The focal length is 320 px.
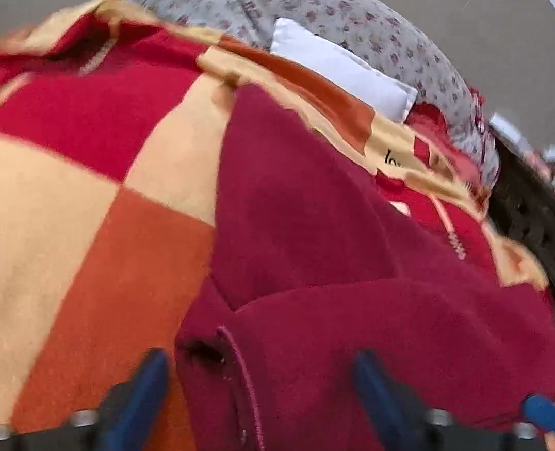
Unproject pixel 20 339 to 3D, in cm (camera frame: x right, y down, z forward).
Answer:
(-9.7, 3.9, 8.4)

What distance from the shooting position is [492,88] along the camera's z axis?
1142 mm

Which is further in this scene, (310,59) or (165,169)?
(310,59)

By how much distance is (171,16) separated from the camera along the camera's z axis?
61.1 cm

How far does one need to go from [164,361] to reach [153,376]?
1.1 cm

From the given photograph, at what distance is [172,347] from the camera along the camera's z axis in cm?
12.1

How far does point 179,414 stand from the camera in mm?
105

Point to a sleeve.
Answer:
[264,411]

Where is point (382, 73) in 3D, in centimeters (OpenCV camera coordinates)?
(29.4, -43.6, 78.7)

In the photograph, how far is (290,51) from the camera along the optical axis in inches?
25.99

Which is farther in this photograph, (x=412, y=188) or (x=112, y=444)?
(x=412, y=188)

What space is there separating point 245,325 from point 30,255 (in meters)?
0.10

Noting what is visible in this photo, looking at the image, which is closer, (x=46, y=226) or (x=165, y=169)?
(x=46, y=226)

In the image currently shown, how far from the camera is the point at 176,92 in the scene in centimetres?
23.1

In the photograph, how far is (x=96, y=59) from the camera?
273mm

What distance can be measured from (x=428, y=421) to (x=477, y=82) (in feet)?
5.08

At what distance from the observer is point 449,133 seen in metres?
0.92

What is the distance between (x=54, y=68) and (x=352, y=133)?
15.17 inches

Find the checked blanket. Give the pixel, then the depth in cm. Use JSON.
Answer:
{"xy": [5, 230], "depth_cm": 10.4}
